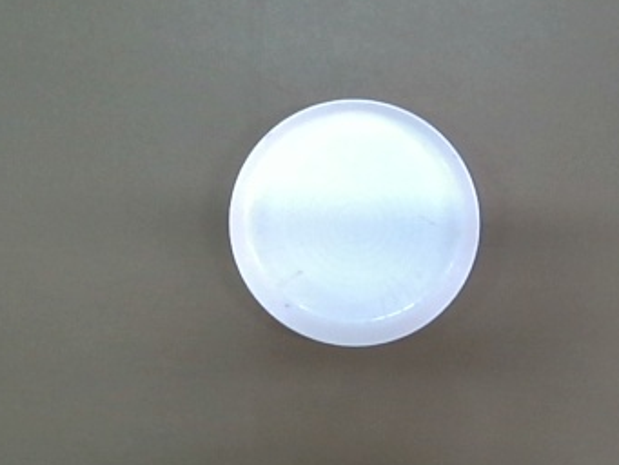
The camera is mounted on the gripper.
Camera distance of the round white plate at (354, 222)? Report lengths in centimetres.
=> 52.7 centimetres
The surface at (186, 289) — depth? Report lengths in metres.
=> 0.555 metres
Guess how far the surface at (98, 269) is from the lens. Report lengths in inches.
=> 22.0 inches
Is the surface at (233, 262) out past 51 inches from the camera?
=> no
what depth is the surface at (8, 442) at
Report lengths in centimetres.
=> 59.1 centimetres
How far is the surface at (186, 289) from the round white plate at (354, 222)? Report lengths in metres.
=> 0.141 metres
